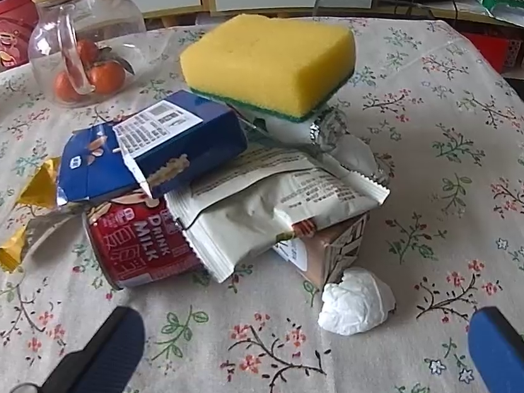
Out of the white tissue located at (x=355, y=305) and the yellow sponge, the wider one in real life is the yellow sponge.
From the white tissue located at (x=355, y=305), the spot where the yellow sponge located at (x=272, y=66) is lies, in the camera's frame, 0.042m left, 0.118m up and 0.019m back.
